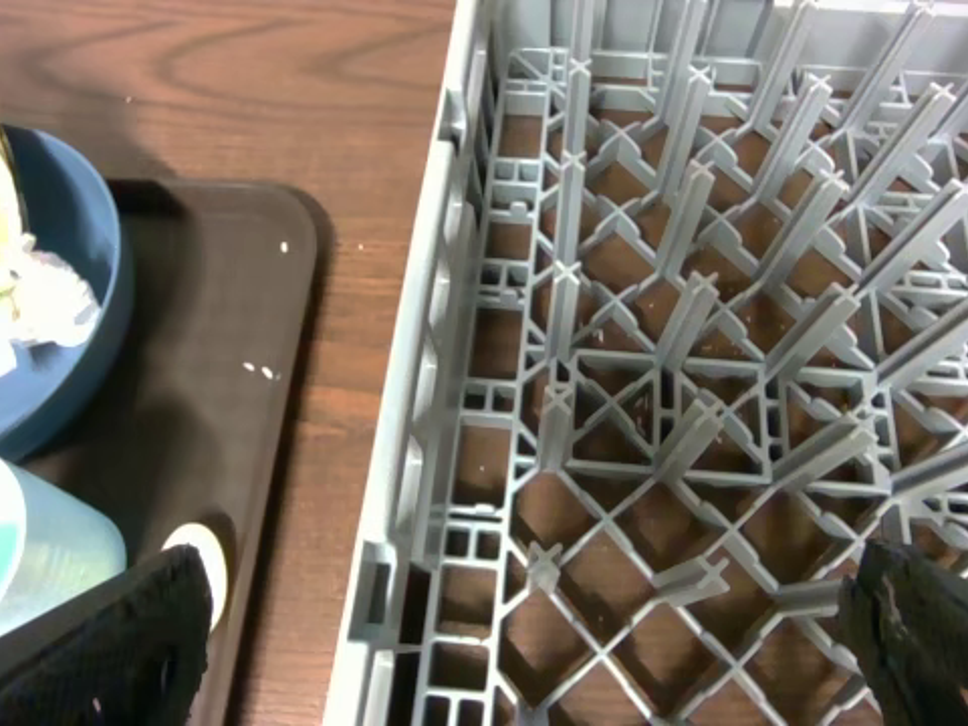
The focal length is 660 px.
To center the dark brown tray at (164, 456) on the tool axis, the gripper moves 173 mm to the left and 102 mm down.
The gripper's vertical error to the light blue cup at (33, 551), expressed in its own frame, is 79 mm down.
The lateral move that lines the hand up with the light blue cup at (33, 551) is 165 mm to the left.
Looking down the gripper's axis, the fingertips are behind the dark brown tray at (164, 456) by 194 mm.
